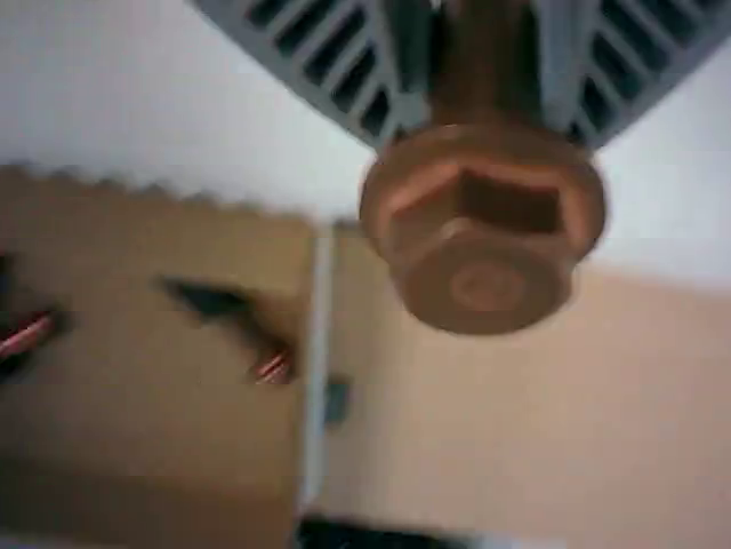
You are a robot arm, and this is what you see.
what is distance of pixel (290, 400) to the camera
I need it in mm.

305

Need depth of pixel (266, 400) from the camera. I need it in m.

0.303

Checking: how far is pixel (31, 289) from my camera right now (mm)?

304

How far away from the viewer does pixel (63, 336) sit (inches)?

11.8

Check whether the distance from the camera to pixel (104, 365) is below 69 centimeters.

yes

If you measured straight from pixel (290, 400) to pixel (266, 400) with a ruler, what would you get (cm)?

1.4

